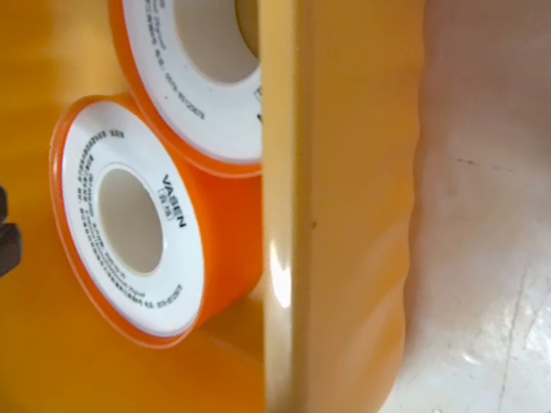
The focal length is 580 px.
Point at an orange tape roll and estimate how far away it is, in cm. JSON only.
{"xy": [193, 248], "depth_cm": 15.4}
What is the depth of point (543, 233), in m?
0.128
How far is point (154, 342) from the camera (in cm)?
17.1
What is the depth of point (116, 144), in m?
0.160
